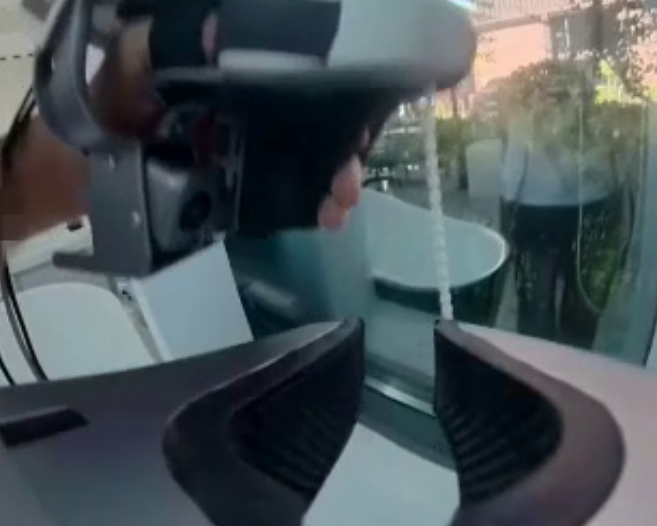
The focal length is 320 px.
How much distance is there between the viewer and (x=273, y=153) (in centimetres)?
13.9

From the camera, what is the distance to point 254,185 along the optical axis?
0.489 ft

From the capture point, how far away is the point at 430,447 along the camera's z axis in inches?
25.00

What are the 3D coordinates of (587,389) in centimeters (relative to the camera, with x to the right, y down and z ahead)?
(4.4, 2.6, 4.8)

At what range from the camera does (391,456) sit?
0.664 m

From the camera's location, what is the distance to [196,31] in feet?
0.296

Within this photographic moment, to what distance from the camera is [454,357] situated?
0.077 meters

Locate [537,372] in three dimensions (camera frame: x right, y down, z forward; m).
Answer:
(0.038, 0.024, 0.056)

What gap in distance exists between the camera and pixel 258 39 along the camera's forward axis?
0.085 m

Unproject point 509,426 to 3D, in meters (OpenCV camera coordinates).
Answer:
(0.035, 0.036, 0.061)

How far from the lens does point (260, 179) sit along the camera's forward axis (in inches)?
5.79

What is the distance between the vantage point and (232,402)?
5.4cm
